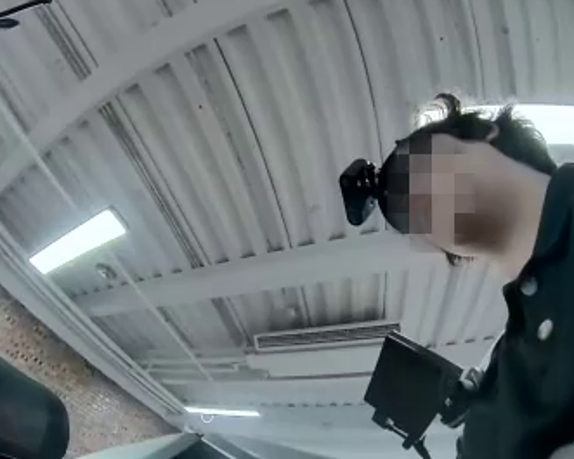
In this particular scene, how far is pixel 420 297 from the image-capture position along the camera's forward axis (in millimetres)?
2517

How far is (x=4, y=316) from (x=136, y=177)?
210.3 centimetres

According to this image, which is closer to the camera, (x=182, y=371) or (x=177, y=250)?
(x=177, y=250)

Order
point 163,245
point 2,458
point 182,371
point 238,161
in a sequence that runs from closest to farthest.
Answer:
point 2,458
point 238,161
point 163,245
point 182,371

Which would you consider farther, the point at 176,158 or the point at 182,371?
the point at 182,371

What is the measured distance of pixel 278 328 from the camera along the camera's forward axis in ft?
9.10

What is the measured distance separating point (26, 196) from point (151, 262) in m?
1.45

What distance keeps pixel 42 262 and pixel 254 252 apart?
182.5cm

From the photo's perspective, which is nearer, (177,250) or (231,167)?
(231,167)

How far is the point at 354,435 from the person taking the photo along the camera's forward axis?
325.8cm

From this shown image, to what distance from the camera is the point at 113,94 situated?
1450 mm

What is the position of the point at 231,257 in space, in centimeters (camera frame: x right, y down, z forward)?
(-47.4, 23.5, 228.0)

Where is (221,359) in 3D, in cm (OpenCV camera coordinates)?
(-71.0, 151.7, 276.6)

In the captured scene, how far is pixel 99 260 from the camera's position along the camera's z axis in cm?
225.9

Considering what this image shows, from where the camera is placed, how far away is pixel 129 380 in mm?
2902

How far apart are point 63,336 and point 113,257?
1423 mm

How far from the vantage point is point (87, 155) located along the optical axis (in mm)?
1726

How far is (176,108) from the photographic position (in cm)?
165.2

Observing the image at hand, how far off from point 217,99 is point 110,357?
10.710 ft

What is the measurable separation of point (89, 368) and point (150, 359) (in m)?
0.88

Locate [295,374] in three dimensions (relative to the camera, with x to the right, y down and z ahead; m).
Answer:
(0.182, 1.633, 2.784)

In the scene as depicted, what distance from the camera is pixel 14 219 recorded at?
186.0 cm

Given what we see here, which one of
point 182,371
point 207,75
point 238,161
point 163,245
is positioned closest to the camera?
point 207,75
